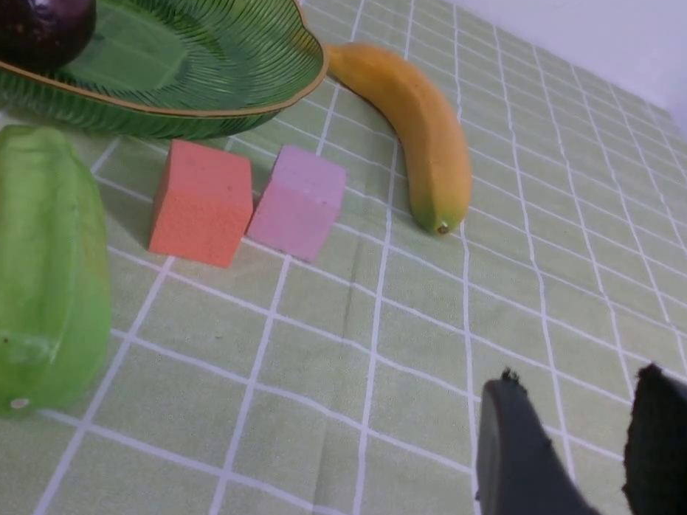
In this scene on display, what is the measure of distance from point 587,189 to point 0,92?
0.40 meters

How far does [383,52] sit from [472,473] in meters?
0.30

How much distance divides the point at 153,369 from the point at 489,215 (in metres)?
0.25

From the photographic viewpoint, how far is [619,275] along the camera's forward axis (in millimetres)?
434

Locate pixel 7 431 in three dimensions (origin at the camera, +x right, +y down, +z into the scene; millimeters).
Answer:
(-103, 53, 202)

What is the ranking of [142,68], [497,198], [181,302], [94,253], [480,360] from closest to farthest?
[94,253]
[181,302]
[480,360]
[142,68]
[497,198]

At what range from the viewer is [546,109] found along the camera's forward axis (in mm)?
607

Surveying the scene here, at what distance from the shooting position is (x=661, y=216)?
535 millimetres

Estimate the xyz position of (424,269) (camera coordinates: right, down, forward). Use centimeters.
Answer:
(4.2, 0.6, 35.0)

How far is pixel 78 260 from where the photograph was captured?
0.670ft

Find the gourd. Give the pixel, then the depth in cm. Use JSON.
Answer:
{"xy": [23, 269], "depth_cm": 19.3}

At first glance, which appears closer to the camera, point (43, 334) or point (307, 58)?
point (43, 334)

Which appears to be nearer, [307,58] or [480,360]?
[480,360]

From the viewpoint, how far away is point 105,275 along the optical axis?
0.714ft

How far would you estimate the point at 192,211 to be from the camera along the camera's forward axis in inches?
10.51

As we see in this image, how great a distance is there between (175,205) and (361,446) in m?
0.12

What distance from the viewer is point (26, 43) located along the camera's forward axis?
30.1cm

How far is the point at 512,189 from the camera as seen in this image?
0.46 metres
